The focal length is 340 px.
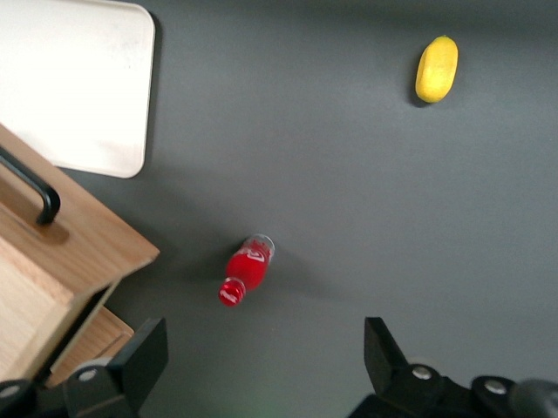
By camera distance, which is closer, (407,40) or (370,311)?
(407,40)

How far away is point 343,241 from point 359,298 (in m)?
0.10

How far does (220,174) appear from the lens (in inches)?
21.95

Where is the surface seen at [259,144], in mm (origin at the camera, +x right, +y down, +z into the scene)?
(-38, -104, 542)

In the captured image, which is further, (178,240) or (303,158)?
(178,240)

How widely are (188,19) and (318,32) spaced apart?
0.664 ft

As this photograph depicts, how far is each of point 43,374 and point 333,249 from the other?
0.41m

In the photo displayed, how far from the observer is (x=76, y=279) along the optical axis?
27.9cm

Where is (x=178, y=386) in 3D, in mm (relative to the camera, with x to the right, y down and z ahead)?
(-201, 340, 640)

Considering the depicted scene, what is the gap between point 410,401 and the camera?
8.4cm

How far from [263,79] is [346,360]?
500 millimetres

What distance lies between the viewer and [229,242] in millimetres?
577

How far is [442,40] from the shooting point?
0.46 meters

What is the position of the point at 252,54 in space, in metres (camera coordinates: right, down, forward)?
(-0.047, -0.240, 0.518)

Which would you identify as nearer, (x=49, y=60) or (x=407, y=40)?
(x=407, y=40)

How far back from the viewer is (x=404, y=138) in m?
0.52

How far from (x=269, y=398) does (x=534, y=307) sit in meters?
0.48

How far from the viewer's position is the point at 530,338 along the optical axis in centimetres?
55.7

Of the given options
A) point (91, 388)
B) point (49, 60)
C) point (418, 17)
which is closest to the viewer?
point (91, 388)

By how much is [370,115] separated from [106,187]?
0.46 m

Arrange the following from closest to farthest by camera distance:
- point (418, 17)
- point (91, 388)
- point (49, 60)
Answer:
point (91, 388), point (418, 17), point (49, 60)

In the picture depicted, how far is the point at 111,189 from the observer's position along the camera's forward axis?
1.905ft

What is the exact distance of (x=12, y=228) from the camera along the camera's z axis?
0.28 m
